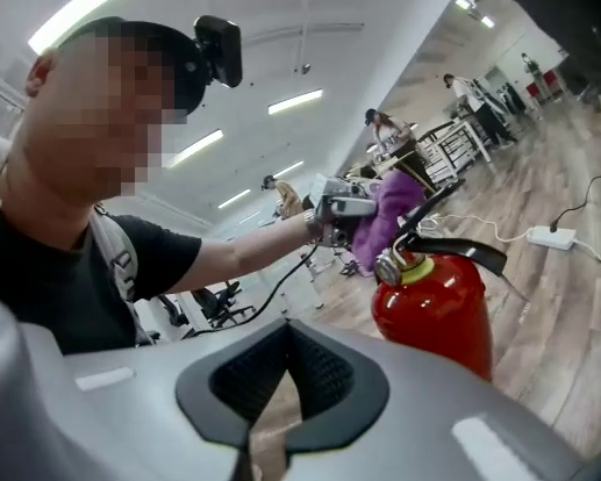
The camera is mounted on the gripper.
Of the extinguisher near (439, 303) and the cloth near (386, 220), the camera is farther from the cloth.
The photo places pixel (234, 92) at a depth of 2.65 m.
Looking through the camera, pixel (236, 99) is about 2.84 m away.
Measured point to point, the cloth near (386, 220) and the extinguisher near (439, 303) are 0.14 m apart.
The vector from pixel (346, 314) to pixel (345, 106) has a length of 5.33 m.
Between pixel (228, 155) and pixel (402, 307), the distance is 5.35 m.
